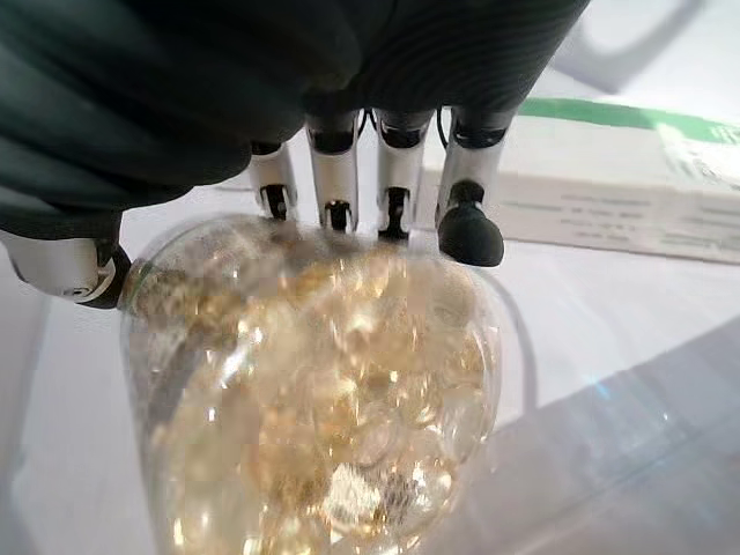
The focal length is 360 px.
1. What is the depth value of point (313, 29) (cm)? Digits only.
5.3
